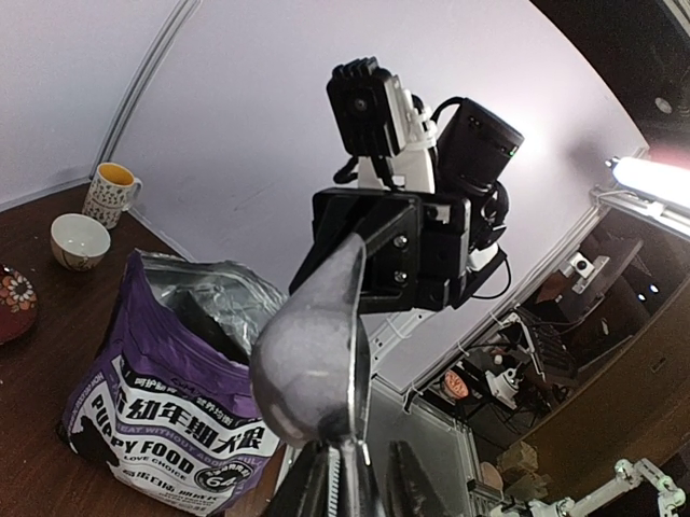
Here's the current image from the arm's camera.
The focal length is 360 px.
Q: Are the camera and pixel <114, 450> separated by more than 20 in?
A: No.
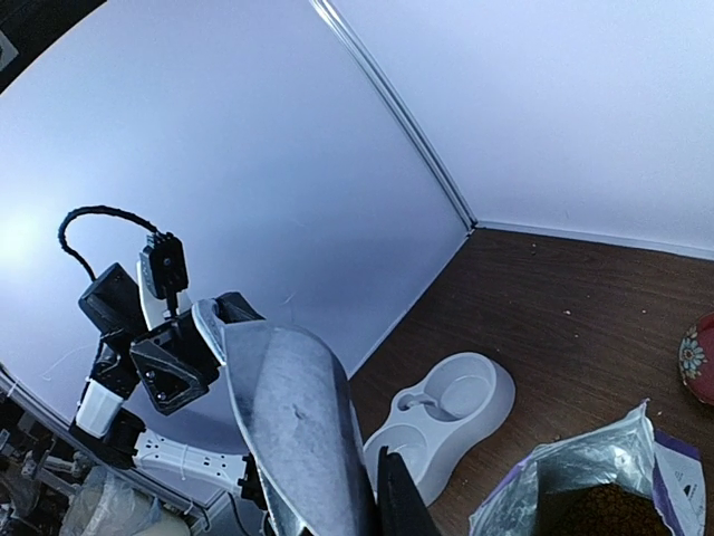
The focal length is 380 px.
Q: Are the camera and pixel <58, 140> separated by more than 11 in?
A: Yes.
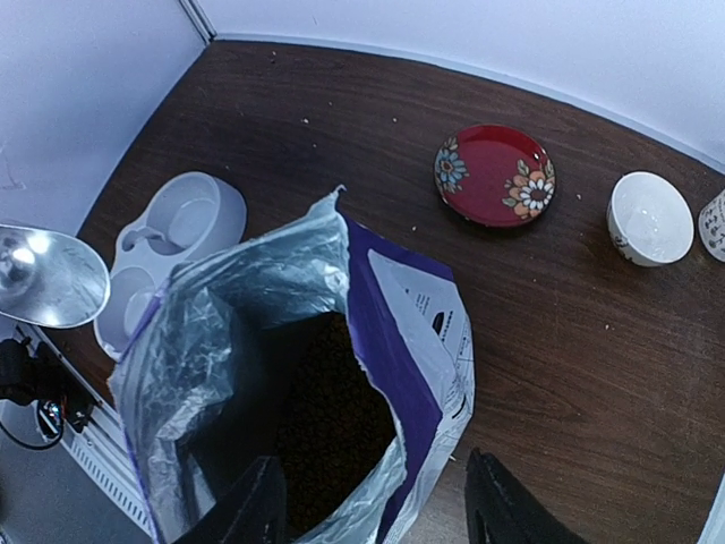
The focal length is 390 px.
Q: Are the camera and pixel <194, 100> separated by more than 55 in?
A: No.
